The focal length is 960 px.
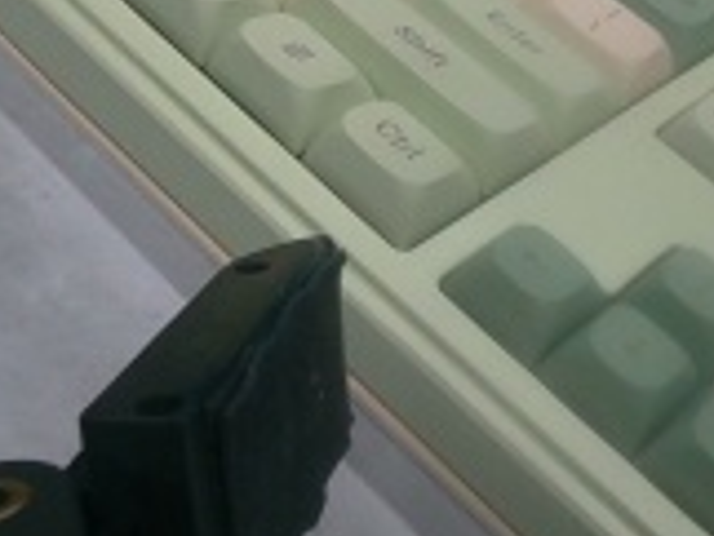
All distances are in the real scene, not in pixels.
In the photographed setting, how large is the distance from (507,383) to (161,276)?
2.34 inches

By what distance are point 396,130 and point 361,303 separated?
0.03m

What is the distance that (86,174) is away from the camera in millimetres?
170

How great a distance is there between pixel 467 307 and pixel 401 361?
0.040 ft

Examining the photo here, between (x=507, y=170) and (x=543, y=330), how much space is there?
0.03 metres

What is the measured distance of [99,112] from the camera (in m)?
0.17

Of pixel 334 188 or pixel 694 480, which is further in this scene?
pixel 334 188

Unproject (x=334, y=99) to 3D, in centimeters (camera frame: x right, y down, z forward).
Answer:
(-0.3, -2.6, 15.4)

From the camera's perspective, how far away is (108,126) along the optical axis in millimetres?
167

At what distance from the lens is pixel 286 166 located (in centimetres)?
15.1

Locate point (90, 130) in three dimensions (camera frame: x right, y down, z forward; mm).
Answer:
(-43, -23, 172)

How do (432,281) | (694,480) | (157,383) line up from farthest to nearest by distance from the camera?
(432,281) → (694,480) → (157,383)

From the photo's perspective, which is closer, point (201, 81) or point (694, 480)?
point (694, 480)

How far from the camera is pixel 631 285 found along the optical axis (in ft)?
0.47

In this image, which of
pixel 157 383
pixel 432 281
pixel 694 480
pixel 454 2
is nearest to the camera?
pixel 157 383

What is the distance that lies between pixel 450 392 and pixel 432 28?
0.07 metres

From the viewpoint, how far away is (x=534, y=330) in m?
0.13

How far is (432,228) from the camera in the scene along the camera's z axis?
146 millimetres

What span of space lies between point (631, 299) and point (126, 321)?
76 millimetres

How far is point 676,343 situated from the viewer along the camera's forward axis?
132mm

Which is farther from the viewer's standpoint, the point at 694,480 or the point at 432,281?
the point at 432,281

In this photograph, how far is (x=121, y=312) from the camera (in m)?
0.15

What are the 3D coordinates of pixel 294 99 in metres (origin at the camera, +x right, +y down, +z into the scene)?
(-0.009, -0.026, 0.152)
